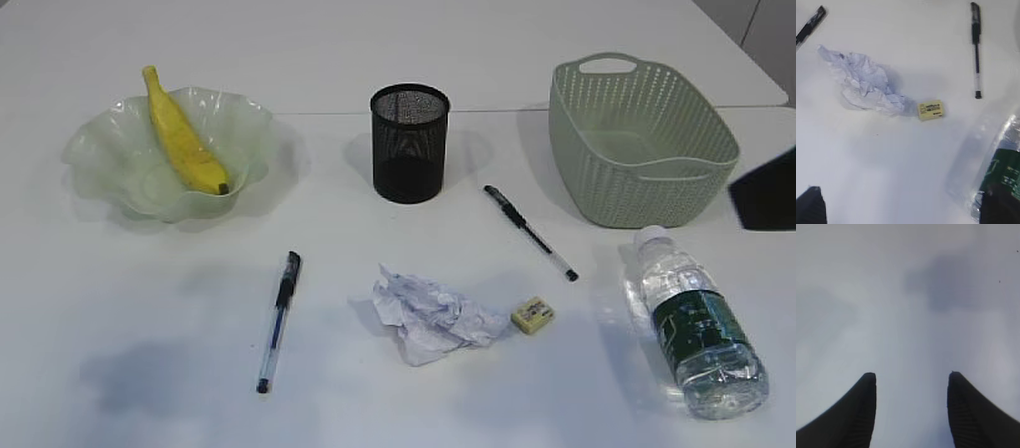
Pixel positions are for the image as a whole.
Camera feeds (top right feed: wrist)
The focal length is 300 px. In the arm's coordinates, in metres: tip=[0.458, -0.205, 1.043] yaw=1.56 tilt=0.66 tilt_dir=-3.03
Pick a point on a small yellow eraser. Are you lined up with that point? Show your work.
Small yellow eraser: pixel (931, 110)
Spot straight below the gripper: (917, 199)
Error right in the image: about 0.022 m
Error up in the image: about 0.113 m
Image right, in the arm's axes = (cos(yaw), sin(yaw)) = (cos(1.56), sin(1.56)) = (0.011, 1.000)
Image up, in the arm's axes = (-sin(yaw), cos(yaw)) = (-1.000, 0.011)
Move = error right * image right + error up * image up = 0.022 * (0.011, 1.000) + 0.113 * (-1.000, 0.011) = (-0.113, 0.023) m
Goal = tip + move = (0.458, -0.205) + (-0.113, 0.023) = (0.345, -0.182) m
Length of the move = sqrt((-0.113)^2 + 0.023^2) = 0.115 m
Lined up (within 0.02 m)? 0.115 >= 0.02, so no
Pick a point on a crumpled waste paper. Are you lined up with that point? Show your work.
Crumpled waste paper: pixel (866, 83)
Spot straight below the gripper: (917, 199)
Error right in the image: about -0.056 m
Error up in the image: about 0.136 m
Image right, in the arm's axes = (cos(yaw), sin(yaw)) = (cos(1.56), sin(1.56)) = (0.011, 1.000)
Image up, in the arm's axes = (-sin(yaw), cos(yaw)) = (-1.000, 0.011)
Move = error right * image right + error up * image up = -0.056 * (0.011, 1.000) + 0.136 * (-1.000, 0.011) = (-0.137, -0.055) m
Goal = tip + move = (0.458, -0.205) + (-0.137, -0.055) = (0.321, -0.260) m
Length of the move = sqrt((-0.137)^2 + (-0.055)^2) = 0.148 m
Lined up (within 0.02 m)? 0.148 >= 0.02, so no
